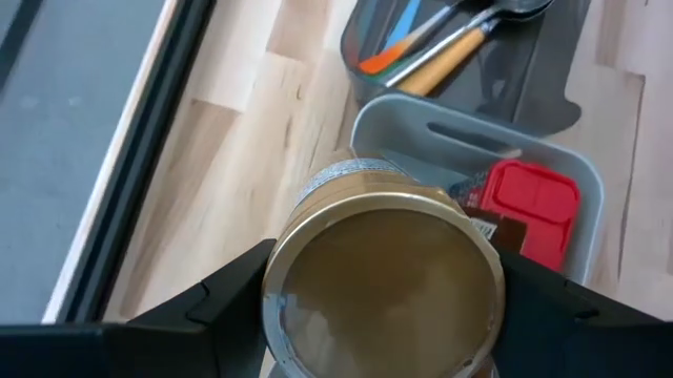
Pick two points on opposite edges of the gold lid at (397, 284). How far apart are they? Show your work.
Real span ≈ 5.5 cm
Edge pixels: (265, 283), (503, 285)
Span in the image = sqrt((503 - 265)^2 + (285 - 283)^2) = 238 px
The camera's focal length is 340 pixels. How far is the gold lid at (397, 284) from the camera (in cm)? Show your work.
Depth = focal length * real span / span in the image = 340 * 5.5 / 238 = 7.9 cm
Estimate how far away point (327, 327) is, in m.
0.083
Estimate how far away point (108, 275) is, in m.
0.244
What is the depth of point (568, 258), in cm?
18.1
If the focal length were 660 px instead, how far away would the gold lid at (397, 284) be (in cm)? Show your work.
Depth = focal length * real span / span in the image = 660 * 5.5 / 238 = 15.3 cm
